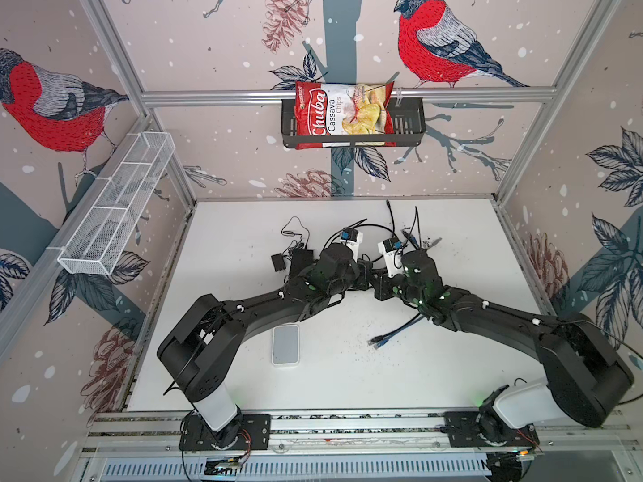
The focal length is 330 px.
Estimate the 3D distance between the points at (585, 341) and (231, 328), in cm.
52.0
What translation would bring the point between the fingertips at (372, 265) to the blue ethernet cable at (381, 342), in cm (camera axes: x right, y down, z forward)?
2.8, 20.9, 1.0
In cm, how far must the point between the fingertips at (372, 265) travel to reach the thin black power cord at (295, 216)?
38.7
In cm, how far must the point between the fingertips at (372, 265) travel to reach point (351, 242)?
12.7
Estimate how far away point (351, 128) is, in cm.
90.8
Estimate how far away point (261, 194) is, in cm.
128.1
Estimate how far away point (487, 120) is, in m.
1.055
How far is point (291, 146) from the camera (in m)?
0.949
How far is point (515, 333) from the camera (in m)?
0.513
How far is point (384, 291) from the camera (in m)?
0.779
